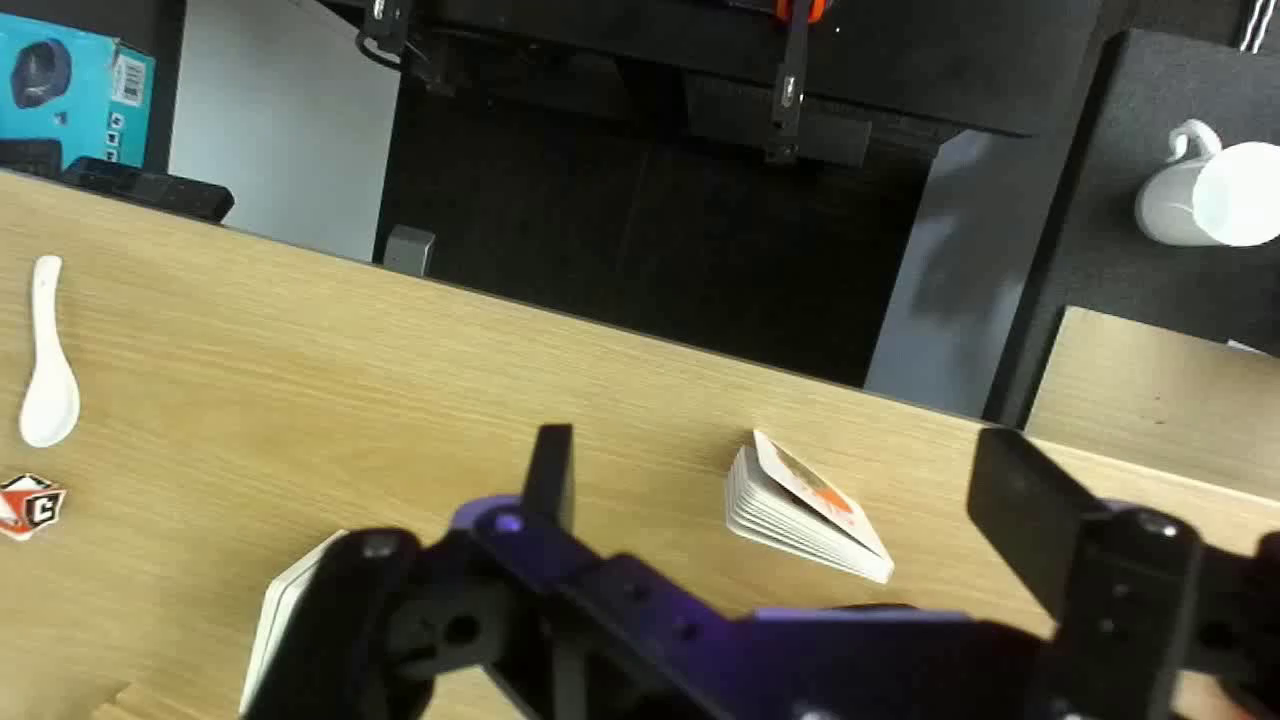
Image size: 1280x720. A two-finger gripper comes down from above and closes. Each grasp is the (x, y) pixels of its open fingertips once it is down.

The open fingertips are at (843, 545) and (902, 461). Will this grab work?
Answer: No

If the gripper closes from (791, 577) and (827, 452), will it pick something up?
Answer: Yes

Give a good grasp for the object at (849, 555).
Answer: [[772, 558], [826, 473]]

